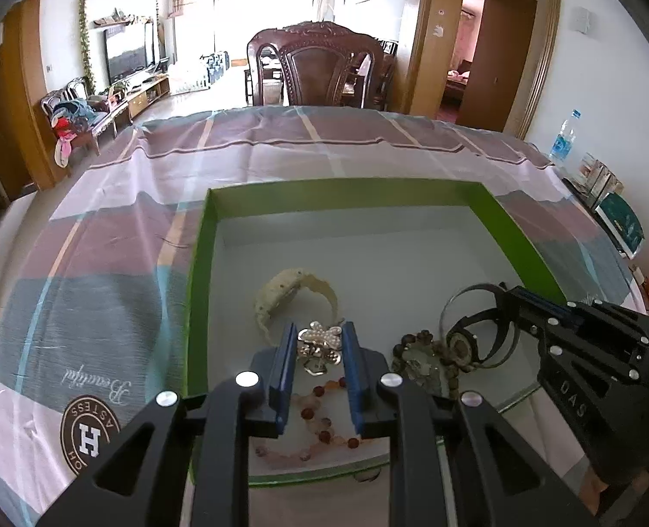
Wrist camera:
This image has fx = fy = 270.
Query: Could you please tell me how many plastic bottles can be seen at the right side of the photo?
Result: There is one plastic bottle.
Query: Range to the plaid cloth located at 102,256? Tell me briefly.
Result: Maybe 0.228 m.
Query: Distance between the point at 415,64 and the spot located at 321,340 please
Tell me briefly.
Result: Around 2.263 m, point to point.
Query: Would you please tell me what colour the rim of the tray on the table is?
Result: Green
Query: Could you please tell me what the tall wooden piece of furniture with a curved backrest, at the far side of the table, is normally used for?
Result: Sitting on
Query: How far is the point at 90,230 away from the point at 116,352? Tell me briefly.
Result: Approximately 0.199 m.
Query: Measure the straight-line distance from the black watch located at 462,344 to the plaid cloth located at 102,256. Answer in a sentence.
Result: My estimate is 0.375 m.
